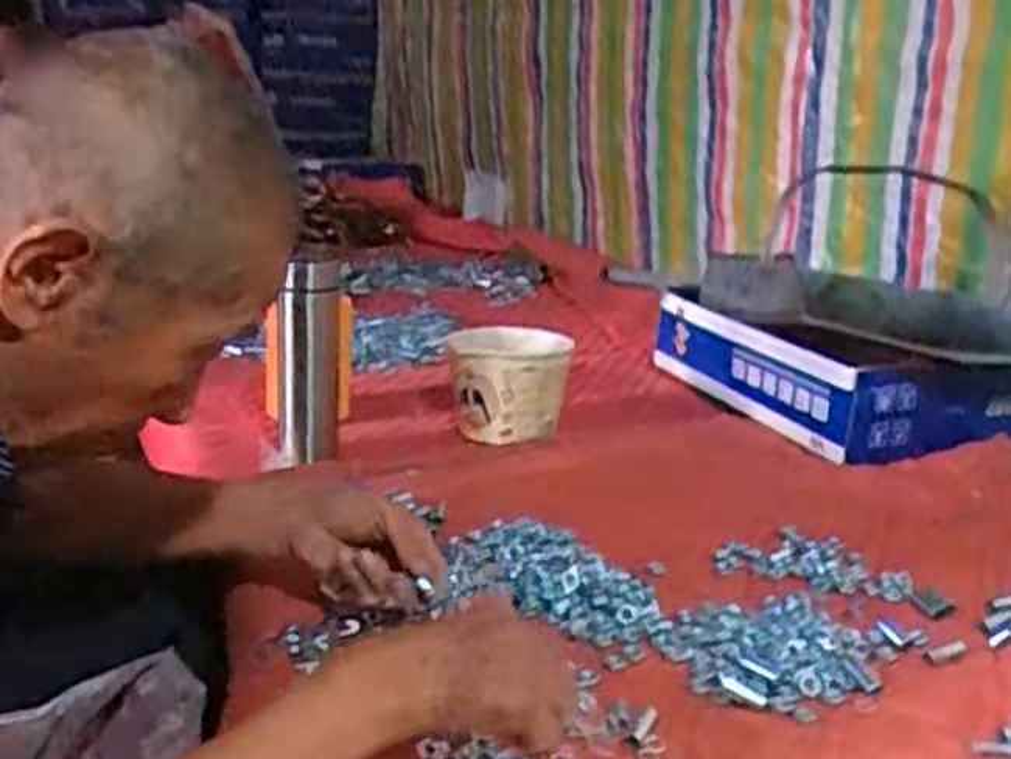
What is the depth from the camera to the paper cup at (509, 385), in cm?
126.9
